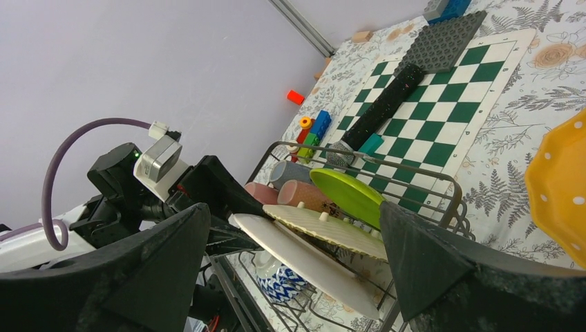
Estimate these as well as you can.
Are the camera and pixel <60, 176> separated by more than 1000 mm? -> No
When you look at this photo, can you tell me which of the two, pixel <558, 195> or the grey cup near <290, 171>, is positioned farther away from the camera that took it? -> grey cup near <290, 171>
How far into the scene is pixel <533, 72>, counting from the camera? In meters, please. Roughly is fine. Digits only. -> 0.39
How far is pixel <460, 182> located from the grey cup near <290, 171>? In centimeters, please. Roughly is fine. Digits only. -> 25
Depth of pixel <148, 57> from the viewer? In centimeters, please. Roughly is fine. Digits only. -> 76
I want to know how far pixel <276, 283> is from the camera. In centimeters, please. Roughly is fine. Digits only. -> 45
